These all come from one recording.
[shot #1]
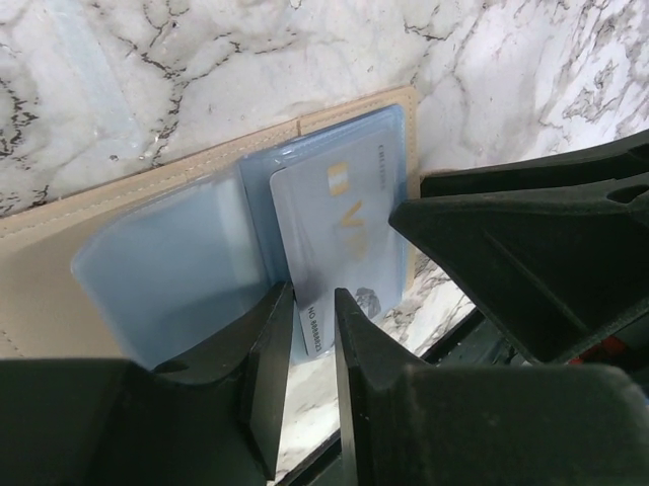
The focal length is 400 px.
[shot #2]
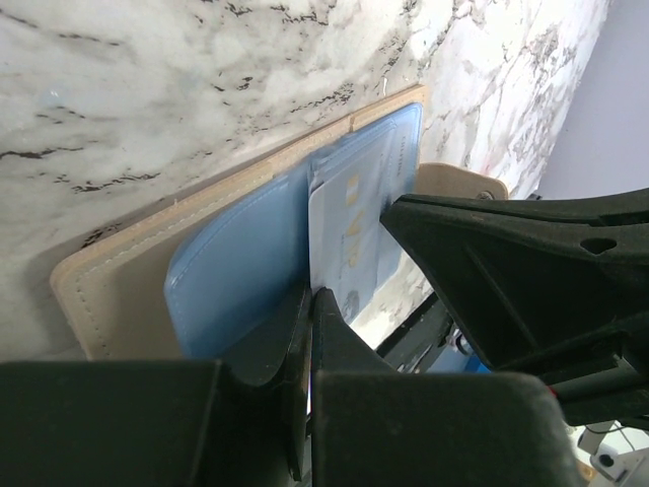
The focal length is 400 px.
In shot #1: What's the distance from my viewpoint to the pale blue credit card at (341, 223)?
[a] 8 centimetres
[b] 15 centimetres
b
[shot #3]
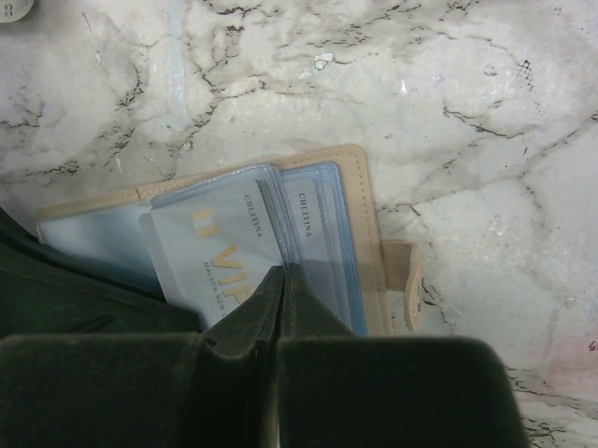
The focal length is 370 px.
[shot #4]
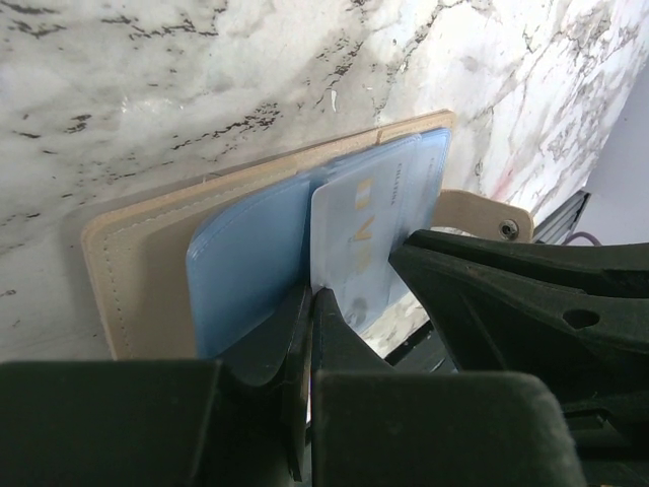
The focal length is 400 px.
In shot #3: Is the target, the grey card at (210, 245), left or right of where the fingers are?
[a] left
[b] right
a
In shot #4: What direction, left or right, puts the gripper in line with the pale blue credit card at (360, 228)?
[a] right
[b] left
a
